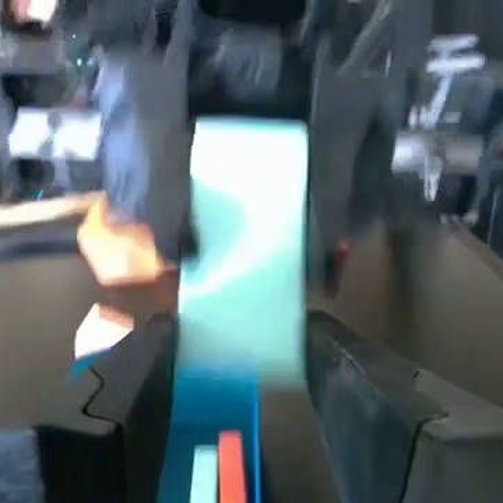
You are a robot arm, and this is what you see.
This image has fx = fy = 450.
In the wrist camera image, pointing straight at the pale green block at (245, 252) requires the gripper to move up.
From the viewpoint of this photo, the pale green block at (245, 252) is 0.107 m away.
